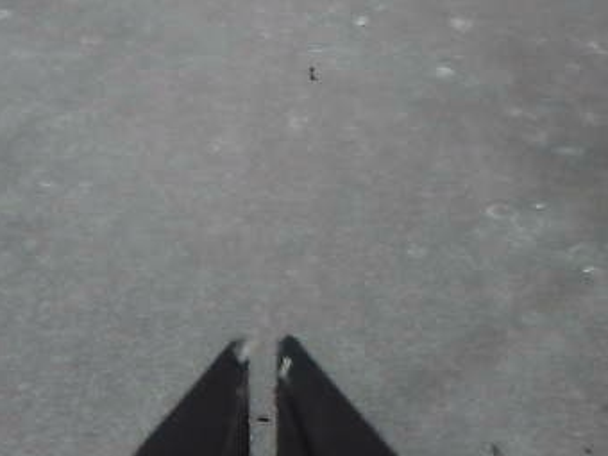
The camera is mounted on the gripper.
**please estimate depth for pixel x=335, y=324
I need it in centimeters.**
roughly 30.0 centimeters

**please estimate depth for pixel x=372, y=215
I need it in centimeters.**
roughly 35.5 centimeters

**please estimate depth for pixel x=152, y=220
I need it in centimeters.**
roughly 34.5 centimeters

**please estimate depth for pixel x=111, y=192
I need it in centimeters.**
roughly 36.1 centimeters

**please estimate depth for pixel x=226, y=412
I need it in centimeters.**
roughly 9.9 centimeters

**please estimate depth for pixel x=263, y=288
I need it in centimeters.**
roughly 31.4 centimeters

